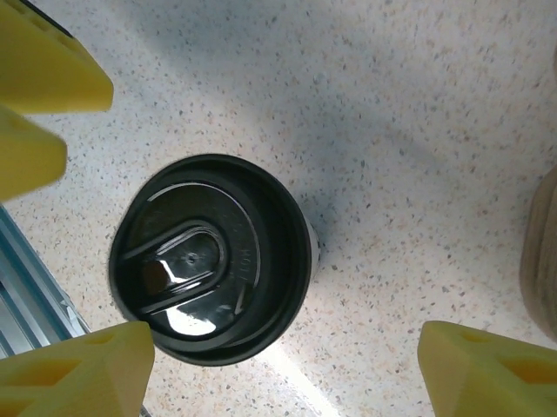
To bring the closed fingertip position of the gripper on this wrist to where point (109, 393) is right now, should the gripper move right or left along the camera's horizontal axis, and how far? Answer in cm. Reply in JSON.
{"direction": "left", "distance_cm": 3.8}

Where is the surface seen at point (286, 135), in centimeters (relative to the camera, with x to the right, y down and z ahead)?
(0.5, -5.7, 25.4)

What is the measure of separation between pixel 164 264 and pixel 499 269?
0.19 m

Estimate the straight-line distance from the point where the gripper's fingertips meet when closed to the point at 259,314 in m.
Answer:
0.03

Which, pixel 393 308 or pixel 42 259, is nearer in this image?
pixel 393 308

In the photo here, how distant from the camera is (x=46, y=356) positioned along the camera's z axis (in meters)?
0.07

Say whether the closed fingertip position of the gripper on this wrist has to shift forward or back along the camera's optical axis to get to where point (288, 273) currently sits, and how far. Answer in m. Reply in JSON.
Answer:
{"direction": "forward", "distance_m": 0.039}

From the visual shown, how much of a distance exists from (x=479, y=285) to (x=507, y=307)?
1.9 centimetres

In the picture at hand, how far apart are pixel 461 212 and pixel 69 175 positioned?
0.33 m

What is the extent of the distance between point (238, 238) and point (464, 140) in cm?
17.1

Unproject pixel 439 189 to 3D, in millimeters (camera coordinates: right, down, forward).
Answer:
(104, -14, 220)

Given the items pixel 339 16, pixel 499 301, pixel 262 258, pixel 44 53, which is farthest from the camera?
pixel 339 16

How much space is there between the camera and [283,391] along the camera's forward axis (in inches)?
9.37

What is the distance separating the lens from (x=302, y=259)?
0.13 meters

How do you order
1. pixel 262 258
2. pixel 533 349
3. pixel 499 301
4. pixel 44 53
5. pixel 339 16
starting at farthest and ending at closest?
pixel 339 16, pixel 499 301, pixel 44 53, pixel 262 258, pixel 533 349

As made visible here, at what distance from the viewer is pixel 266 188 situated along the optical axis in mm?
136

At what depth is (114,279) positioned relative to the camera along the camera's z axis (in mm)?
136

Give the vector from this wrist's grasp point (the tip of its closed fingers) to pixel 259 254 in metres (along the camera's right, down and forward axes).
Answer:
(-0.009, -0.019, 0.031)

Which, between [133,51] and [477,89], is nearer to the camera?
[477,89]

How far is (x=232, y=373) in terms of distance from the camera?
250mm

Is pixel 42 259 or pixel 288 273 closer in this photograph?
pixel 288 273

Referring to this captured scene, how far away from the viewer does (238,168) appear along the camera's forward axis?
0.14 meters

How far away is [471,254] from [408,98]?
0.361 feet

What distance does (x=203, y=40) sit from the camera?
28.2cm

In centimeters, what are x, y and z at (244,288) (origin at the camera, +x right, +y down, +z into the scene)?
(-1.3, 2.8, 12.5)

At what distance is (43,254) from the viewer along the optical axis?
0.31 m

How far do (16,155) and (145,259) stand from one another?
5.9 centimetres
